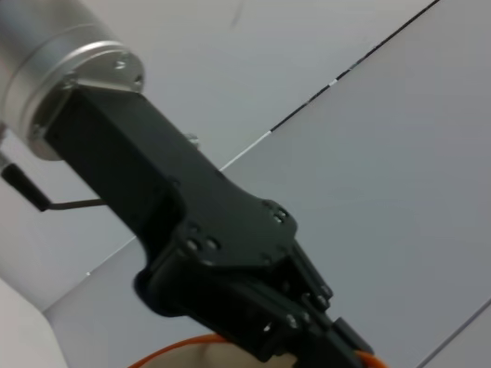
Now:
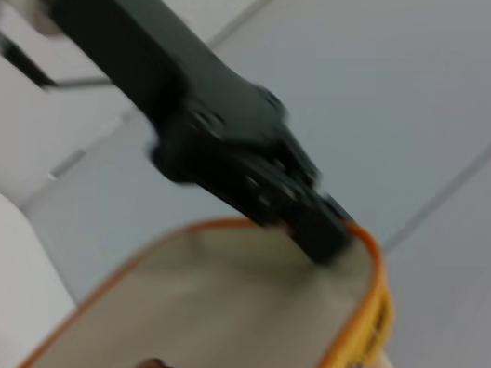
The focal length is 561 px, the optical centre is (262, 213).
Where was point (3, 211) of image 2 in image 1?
[25, 317]
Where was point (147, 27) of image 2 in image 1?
[143, 149]
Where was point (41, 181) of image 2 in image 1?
[65, 285]
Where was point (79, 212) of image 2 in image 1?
[101, 316]
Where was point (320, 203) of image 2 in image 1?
[330, 330]
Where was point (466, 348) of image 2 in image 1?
out of view
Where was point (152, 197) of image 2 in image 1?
hidden
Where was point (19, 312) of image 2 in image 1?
out of view
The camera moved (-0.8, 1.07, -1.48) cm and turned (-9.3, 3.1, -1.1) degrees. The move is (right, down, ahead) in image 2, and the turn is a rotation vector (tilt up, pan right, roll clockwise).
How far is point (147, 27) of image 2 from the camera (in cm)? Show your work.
In image 1: (143, 149)
Lens distortion: small
With the camera's turn undone = (143, 149) rotated by (9.3, -3.1, 1.1) degrees = (109, 50)
Shift in x = 109 − 147 = -38 px
Pixels from centre = 109 − 262 = -153 px
Depth = (focal length × move right − pixels from centre × move ahead) ÷ shift = (561 × (-0.8) − (-153) × (-1.48)) ÷ (-38) = (-448.8 − 226.44) ÷ (-38) = -675.24 ÷ (-38) = 17.8 cm
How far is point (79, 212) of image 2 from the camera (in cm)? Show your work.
In image 1: (101, 316)
Lens distortion: small
With the camera's turn undone = (101, 316) rotated by (9.3, -3.1, 1.1) degrees = (69, 221)
Shift in x = 69 − 79 = -10 px
Pixels from centre = 69 − 262 = -193 px
Depth = (focal length × move right − pixels from centre × move ahead) ÷ shift = (561 × (-0.8) − (-193) × (-1.48)) ÷ (-10) = (-448.8 − 285.64) ÷ (-10) = -734.44 ÷ (-10) = 73.4 cm
